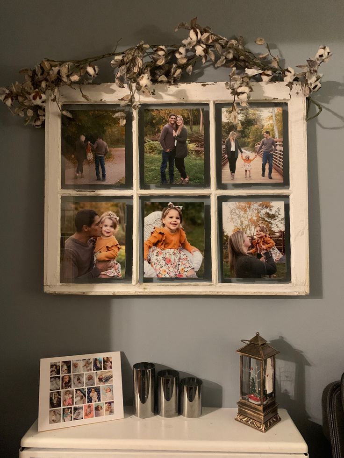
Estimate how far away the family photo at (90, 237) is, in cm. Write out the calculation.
Endpoints: (93, 201), (93, 281)
True size ~ 31.7 cm
Size in pixels = 281 - 201 = 80 px
Focal length ~ 370 px
Depth = focal length * true size / size in pixels = 370 * 31.7 / 80 = 146.6 cm
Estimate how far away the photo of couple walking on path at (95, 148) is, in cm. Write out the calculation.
Endpoints: (95, 108), (95, 185)
True size ~ 30.4 cm
Size in pixels = 185 - 108 = 77 px
Depth = focal length * true size / size in pixels = 370 * 30.4 / 77 = 146.1 cm
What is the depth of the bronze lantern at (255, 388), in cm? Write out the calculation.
Endpoints: (258, 332), (257, 430)
True size ~ 35.7 cm
Size in pixels = sqrt((258 - 257)**2 + (430 - 332)**2) = 98 px
Depth = focal length * true size / size in pixels = 370 * 35.7 / 98 = 134.8 cm
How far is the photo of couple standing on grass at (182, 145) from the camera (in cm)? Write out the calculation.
Endpoints: (174, 105), (174, 185)
True size ~ 31.7 cm
Size in pixels = 185 - 105 = 80 px
Depth = focal length * true size / size in pixels = 370 * 31.7 / 80 = 146.6 cm
